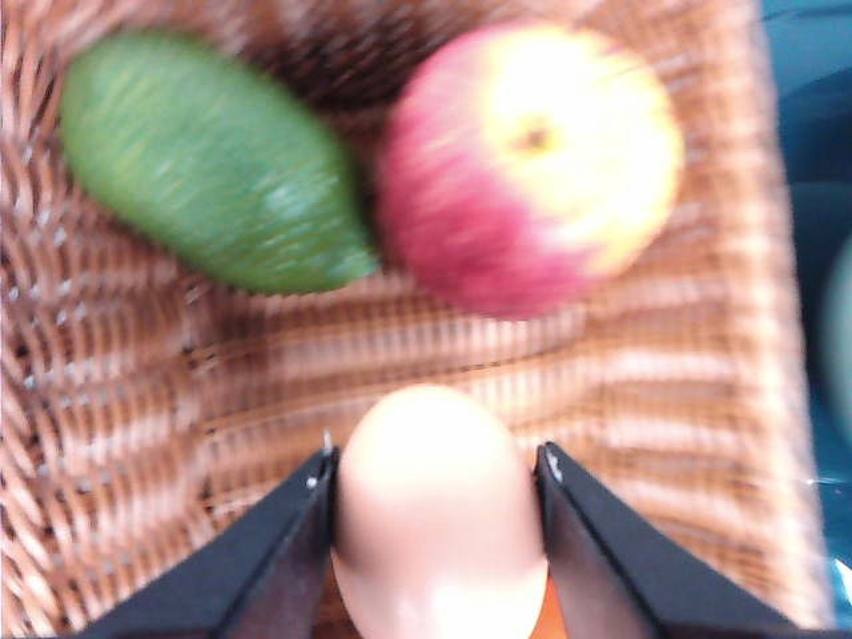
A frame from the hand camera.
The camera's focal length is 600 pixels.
The real-world width of the green avocado-like fruit seen at 203,153 is close to two inches.
In terms of distance to the camera, between the green avocado-like fruit seen at 203,153 and the basket seen at 167,392 the larger belongs to the basket.
Along the camera's viewing axis, the brown egg seen at 439,553 is four inches out.
